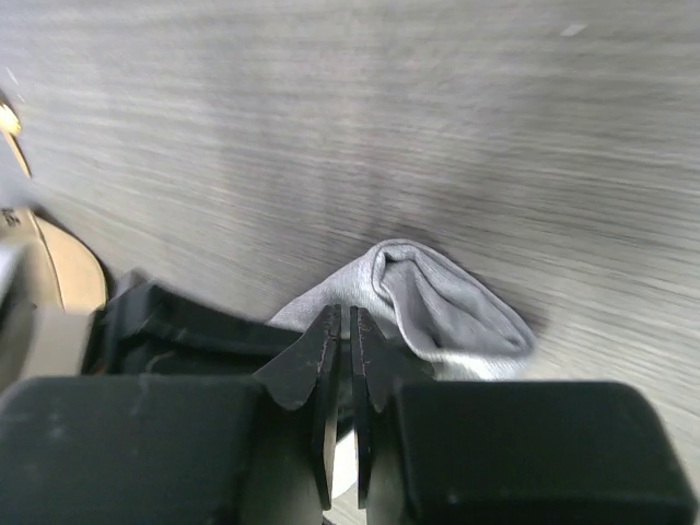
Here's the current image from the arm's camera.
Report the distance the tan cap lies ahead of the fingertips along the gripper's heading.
Roughly 0.191 m
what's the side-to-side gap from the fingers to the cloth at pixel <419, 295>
Right: 0.032 m
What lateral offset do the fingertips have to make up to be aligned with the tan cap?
Left: 0.298 m
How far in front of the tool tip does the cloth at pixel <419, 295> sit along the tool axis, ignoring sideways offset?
Roughly 0.025 m
